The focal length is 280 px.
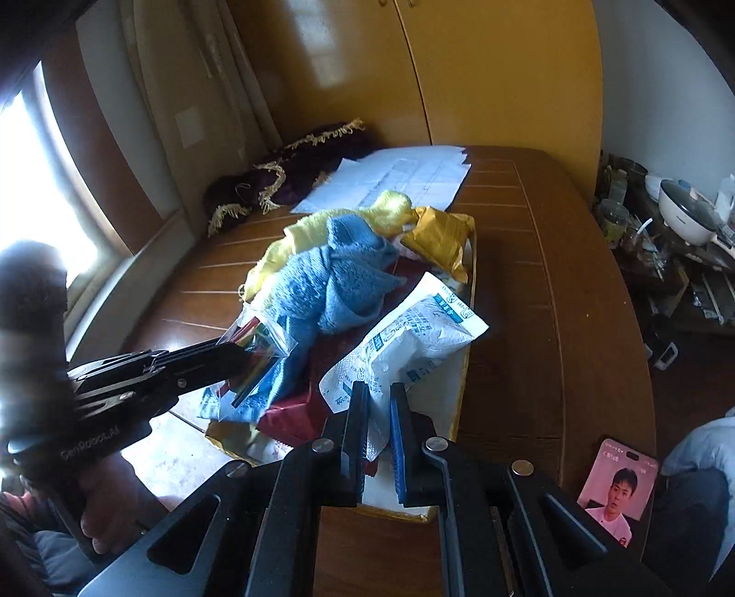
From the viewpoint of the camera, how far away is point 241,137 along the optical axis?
52.9 centimetres

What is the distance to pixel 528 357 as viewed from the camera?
21.6 cm

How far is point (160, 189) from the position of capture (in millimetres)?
430

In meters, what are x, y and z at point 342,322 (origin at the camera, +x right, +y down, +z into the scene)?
(-0.019, 0.004, 0.169)

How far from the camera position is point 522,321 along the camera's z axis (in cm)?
23.7

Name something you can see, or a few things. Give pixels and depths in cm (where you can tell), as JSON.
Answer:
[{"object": "gold tray", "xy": [464, 368]}, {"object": "dark fringed cloth", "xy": [285, 170], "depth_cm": 50.2}, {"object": "white printed packet", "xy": [414, 342], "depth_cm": 12.0}, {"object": "dark red cloth", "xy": [294, 413], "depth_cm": 16.7}]

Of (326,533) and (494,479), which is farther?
(326,533)

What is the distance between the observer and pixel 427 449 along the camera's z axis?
7.6 cm

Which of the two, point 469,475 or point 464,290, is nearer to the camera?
point 469,475

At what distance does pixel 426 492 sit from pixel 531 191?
46.0 cm

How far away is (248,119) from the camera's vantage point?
55.1cm

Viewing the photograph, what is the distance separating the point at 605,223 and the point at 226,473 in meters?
1.06

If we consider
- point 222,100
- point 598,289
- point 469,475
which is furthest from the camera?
point 222,100

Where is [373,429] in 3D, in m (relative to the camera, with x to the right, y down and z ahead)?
(-0.001, 0.052, 0.123)

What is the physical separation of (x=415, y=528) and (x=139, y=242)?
2.098 ft

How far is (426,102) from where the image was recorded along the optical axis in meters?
0.49

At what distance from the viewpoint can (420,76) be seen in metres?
0.44

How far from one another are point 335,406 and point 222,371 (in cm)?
6.4
